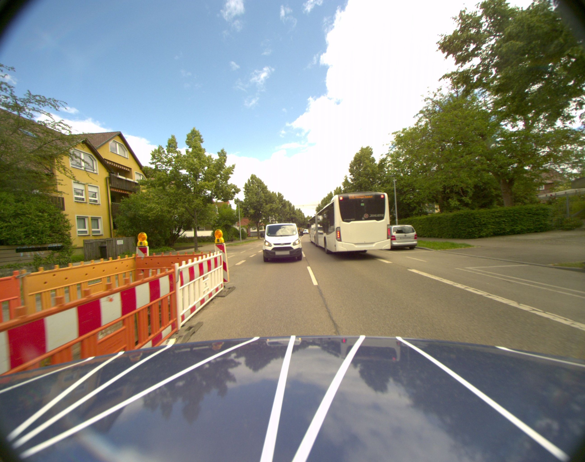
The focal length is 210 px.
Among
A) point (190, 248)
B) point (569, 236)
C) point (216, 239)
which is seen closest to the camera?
point (569, 236)

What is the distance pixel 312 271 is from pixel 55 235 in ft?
39.2

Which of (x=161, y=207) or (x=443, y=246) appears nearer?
(x=443, y=246)

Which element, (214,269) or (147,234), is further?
(147,234)

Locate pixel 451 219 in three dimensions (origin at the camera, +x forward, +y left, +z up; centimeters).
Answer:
(1687, -1292, 117)

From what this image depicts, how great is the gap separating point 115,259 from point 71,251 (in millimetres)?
3866

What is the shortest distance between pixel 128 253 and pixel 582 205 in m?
31.0

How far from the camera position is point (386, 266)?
8472mm

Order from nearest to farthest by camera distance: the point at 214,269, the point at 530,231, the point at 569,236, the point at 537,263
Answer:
the point at 214,269 < the point at 537,263 < the point at 569,236 < the point at 530,231

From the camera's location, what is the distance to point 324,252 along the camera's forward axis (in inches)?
576

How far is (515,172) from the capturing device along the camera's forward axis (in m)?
16.1

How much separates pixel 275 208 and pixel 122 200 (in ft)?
76.1

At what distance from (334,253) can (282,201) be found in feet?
155

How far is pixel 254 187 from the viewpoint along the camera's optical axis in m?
38.7

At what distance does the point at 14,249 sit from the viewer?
26.6ft

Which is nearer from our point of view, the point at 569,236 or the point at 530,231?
the point at 569,236

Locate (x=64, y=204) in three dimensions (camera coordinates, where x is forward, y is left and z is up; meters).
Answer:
(15.59, 17.38, 2.17)

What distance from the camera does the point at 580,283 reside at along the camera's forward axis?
512cm

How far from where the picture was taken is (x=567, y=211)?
664 inches

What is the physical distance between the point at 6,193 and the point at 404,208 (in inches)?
1267

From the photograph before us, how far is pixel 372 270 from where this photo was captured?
7.80 m

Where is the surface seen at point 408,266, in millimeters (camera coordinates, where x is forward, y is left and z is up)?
(8247, -4622, -1319)

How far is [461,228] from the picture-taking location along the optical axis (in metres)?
15.8
